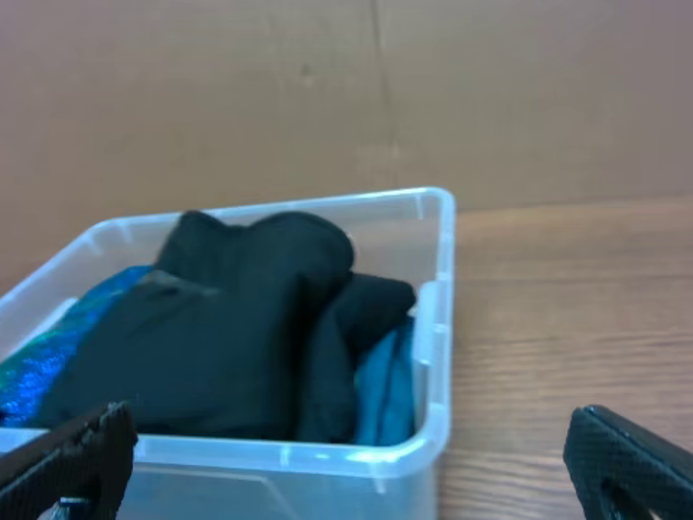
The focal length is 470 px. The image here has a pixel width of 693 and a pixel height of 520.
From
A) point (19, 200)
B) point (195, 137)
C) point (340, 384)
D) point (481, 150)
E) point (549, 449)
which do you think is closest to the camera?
point (340, 384)

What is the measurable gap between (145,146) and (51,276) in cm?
32.1

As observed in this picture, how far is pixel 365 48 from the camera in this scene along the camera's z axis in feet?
1.892

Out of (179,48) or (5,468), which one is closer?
(5,468)

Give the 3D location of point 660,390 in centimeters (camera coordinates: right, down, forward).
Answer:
(24.2, 10.1, 35.6)

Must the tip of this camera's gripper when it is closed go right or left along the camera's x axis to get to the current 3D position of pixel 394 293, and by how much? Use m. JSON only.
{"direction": "right", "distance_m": 0.038}

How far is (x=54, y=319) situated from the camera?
0.437m

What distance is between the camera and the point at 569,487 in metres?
0.309

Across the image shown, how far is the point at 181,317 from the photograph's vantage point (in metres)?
0.297

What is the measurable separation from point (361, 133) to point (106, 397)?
48.0cm

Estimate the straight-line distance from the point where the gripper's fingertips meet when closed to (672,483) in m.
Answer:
0.054

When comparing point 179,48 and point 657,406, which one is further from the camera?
point 179,48

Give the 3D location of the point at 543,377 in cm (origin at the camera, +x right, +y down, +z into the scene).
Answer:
(16.5, 9.8, 39.0)

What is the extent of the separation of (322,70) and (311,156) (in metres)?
0.120

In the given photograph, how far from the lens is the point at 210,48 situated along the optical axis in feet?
2.010

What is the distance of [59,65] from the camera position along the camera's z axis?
667 mm

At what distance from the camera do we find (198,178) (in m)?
0.723

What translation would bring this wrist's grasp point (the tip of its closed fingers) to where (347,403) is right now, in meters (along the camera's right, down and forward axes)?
(0.000, 0.052, 0.187)

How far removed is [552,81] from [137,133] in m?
0.579

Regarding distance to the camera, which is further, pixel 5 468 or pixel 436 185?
pixel 436 185

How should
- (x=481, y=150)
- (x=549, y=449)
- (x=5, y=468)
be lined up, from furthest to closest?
(x=481, y=150), (x=549, y=449), (x=5, y=468)

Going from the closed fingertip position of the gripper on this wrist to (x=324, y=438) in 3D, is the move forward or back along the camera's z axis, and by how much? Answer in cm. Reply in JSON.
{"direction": "forward", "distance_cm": 16.7}

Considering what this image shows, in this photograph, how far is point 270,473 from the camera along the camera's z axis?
232mm

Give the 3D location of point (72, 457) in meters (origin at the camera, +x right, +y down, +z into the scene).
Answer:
(-0.044, 0.032, 0.075)

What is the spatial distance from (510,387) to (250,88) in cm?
49.4

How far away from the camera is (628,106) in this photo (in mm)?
550
